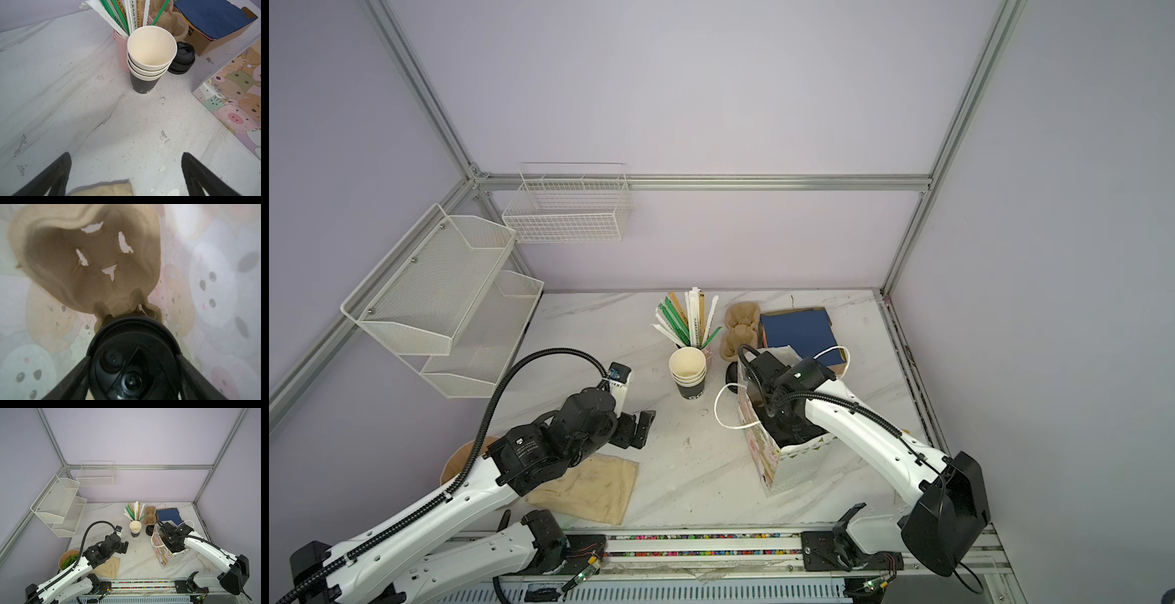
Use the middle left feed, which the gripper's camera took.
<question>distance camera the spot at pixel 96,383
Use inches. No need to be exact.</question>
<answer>approximately 3 inches</answer>
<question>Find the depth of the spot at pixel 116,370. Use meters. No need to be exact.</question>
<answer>approximately 0.08 meters</answer>
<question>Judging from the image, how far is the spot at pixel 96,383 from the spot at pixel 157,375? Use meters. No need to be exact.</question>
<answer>approximately 0.04 meters</answer>
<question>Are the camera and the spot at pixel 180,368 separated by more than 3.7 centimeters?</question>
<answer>yes</answer>
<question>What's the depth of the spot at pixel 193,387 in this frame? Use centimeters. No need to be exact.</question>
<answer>approximately 7 centimeters</answer>
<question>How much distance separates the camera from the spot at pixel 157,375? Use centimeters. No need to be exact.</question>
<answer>approximately 8 centimeters</answer>
